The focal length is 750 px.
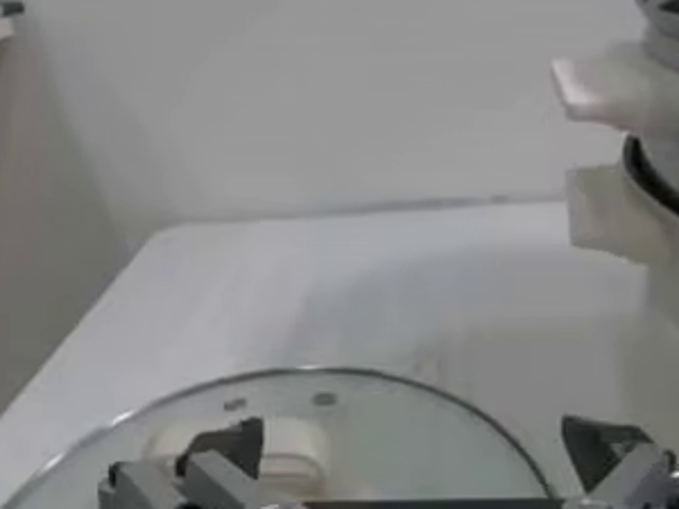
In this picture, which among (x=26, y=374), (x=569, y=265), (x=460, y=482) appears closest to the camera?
(x=460, y=482)

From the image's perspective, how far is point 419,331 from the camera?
0.51m

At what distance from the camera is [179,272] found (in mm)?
639

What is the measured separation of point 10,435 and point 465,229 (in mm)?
382

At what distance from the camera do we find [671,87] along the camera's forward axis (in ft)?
0.88

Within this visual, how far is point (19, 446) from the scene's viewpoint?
0.45 meters

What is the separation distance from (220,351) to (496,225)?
269 mm

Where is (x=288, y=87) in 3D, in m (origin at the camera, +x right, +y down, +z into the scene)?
(-0.045, -0.149, 0.669)

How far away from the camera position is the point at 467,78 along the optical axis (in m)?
0.65

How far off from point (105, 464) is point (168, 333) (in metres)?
0.14

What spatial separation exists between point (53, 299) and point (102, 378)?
1.068ft

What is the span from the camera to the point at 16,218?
2.493ft

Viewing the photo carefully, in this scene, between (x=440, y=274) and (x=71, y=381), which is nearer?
(x=71, y=381)

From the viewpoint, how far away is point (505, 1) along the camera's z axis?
0.61 meters

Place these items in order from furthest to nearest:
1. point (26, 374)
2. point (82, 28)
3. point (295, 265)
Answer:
point (26, 374)
point (82, 28)
point (295, 265)

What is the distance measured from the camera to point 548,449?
0.39 metres

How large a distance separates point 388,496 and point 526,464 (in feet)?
0.23

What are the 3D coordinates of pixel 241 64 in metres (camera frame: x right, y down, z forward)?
(-0.087, -0.169, 0.666)

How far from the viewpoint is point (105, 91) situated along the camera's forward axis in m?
0.69

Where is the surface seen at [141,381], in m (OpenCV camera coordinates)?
(-0.130, 0.084, 0.497)

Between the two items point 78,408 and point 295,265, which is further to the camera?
point 295,265

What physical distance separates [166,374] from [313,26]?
324 millimetres
